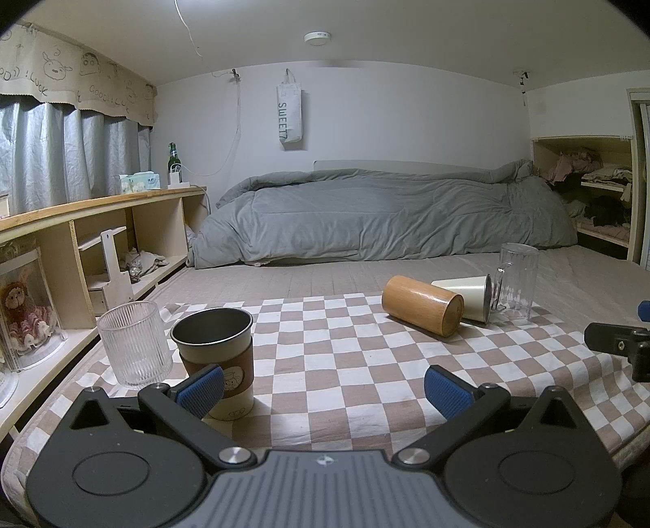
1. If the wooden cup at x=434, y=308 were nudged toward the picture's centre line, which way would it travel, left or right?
left
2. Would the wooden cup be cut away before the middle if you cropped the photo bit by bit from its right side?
yes
